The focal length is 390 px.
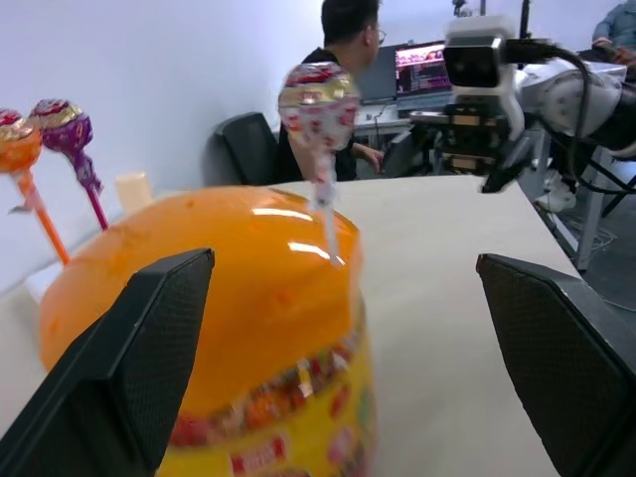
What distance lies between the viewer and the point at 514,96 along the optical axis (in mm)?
302

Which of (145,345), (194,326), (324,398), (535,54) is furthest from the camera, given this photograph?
(535,54)

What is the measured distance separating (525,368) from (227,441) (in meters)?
0.13

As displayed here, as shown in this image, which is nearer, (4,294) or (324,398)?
(324,398)

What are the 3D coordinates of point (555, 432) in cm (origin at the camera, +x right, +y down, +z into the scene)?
(4.3, 3.5, 7.1)

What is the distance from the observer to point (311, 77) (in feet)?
0.52

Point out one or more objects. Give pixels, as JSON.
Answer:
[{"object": "person", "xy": [348, 60]}]

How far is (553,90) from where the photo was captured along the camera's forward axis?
31.2 cm

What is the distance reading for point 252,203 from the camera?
0.644 feet

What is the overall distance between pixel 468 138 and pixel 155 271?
303 millimetres

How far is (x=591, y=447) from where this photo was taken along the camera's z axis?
0.06 metres

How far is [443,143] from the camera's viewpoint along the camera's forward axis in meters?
0.34

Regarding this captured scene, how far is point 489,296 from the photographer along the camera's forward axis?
97mm

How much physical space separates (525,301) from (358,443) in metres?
0.16

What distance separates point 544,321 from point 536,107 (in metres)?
0.31

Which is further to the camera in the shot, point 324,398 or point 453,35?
point 453,35

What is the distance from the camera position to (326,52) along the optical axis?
3.928 feet

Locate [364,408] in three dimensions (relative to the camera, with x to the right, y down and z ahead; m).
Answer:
(0.025, 0.091, 0.211)
